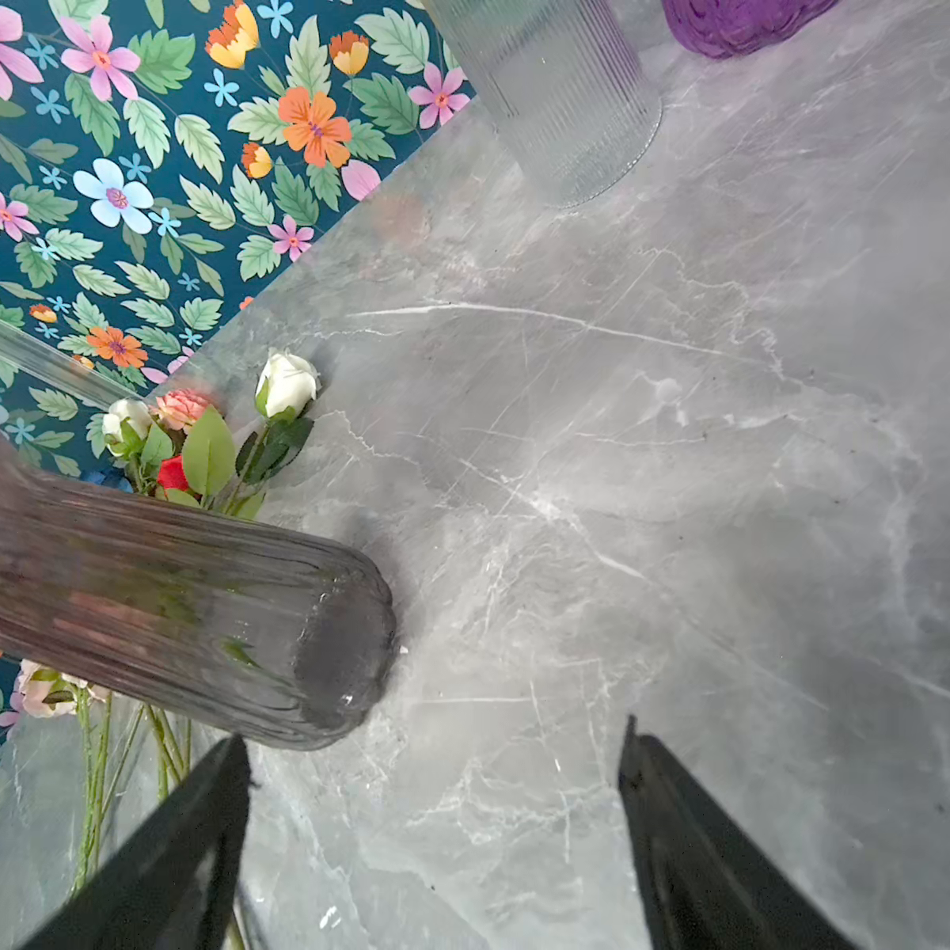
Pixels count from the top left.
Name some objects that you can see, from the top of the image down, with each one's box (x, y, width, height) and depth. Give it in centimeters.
1. clear ribbed glass: [425, 0, 237, 206]; 28.5 cm
2. white rose: [256, 351, 63, 67]; 43.7 cm
3. pink rose: [155, 390, 57, 41]; 54.6 cm
4. white rose: [103, 399, 48, 43]; 55.0 cm
5. pink rose: [13, 659, 61, 59]; 50.6 cm

